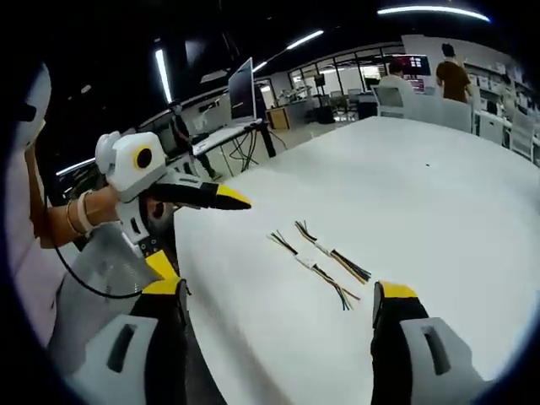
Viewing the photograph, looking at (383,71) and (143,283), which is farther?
(383,71)

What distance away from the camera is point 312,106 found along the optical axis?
4.59m

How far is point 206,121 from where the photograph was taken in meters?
4.74

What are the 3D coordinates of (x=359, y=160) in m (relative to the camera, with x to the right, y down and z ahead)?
(0.231, -0.125, 0.446)

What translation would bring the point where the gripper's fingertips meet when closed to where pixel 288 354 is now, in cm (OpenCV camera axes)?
(0.2, 10.1, 1.0)

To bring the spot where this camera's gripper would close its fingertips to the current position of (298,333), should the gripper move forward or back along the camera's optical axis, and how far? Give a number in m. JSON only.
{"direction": "forward", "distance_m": 0.029}

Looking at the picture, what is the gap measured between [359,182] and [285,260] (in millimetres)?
237

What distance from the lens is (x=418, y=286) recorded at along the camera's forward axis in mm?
144

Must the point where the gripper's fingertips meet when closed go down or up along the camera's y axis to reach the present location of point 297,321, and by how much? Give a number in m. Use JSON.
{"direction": "down", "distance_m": 0.075}

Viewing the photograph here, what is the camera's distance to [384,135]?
0.57 meters

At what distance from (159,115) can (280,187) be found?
5.51 meters

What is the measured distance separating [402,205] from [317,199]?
6.74 inches

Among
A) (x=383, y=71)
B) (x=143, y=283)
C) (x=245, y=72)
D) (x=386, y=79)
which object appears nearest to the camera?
(x=143, y=283)

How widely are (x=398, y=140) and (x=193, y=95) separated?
5767 mm

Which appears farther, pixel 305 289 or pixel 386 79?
pixel 386 79

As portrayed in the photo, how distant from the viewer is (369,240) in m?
0.23

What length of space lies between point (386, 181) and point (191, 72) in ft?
16.36

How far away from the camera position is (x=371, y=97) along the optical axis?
300.2 cm

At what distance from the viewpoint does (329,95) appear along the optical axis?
4.47 meters

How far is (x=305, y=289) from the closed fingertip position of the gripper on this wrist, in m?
0.09

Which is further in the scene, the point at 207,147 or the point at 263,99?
the point at 263,99

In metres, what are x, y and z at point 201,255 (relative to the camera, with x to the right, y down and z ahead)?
(-0.143, 0.096, 0.314)

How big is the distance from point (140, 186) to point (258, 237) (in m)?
0.21

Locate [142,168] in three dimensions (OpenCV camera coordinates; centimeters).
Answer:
(-14.6, -4.1, 15.2)

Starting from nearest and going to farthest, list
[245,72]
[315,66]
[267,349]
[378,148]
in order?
[267,349], [378,148], [245,72], [315,66]

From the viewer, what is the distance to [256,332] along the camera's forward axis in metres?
0.17

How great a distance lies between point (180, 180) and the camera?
18.3cm
